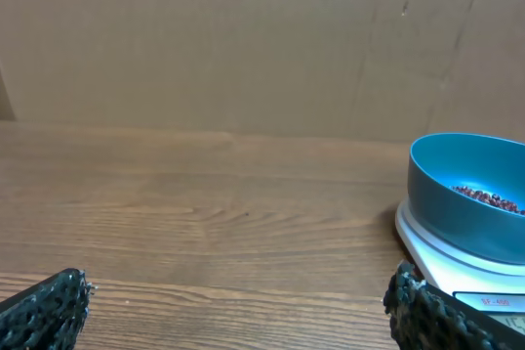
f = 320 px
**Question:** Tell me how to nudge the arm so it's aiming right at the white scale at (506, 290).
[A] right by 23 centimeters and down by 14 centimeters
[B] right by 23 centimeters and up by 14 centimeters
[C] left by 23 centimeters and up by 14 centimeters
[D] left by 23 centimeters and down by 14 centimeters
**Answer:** [A]

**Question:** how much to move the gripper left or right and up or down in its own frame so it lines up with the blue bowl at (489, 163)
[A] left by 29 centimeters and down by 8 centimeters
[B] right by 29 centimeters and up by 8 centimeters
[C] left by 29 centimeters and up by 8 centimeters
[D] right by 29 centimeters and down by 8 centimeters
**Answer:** [D]

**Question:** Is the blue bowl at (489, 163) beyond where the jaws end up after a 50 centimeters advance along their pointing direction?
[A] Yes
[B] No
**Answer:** [B]

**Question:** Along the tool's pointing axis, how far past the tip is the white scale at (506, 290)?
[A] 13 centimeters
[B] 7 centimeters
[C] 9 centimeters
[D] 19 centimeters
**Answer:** [A]

